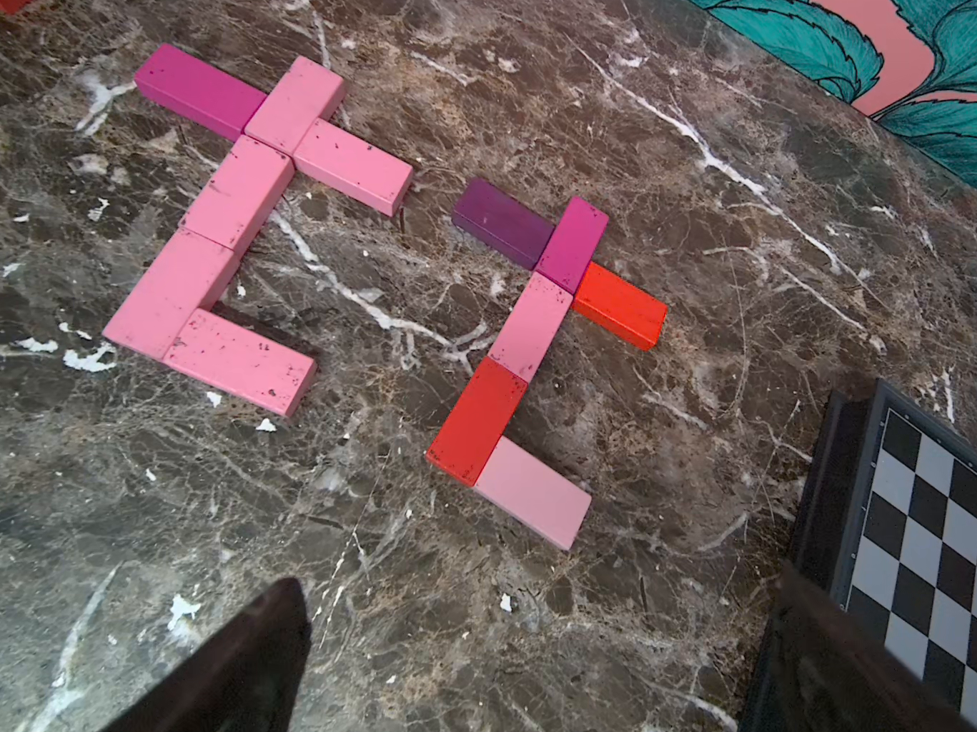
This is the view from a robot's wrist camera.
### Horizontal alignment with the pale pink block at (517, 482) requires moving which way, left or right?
left

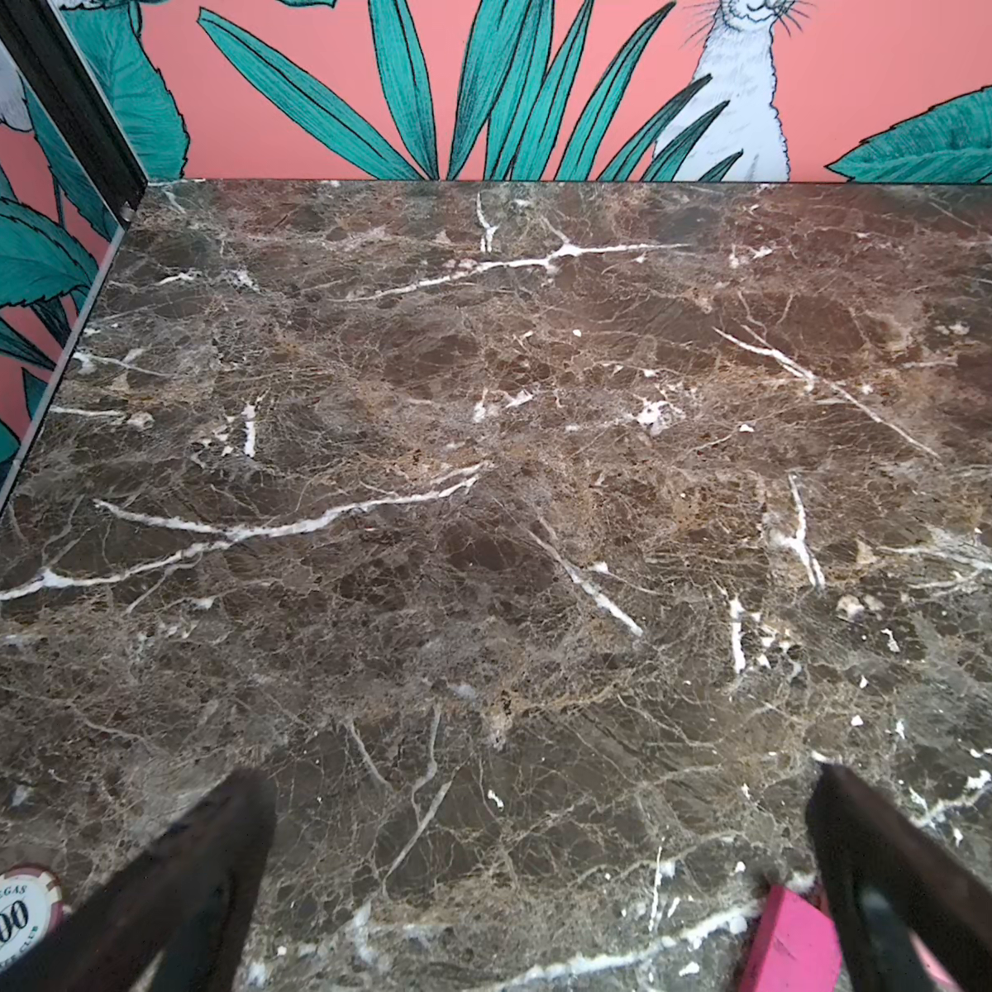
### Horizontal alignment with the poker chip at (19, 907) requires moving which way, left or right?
left

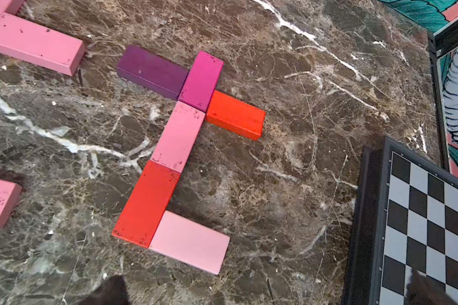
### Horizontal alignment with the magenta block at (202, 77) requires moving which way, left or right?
left

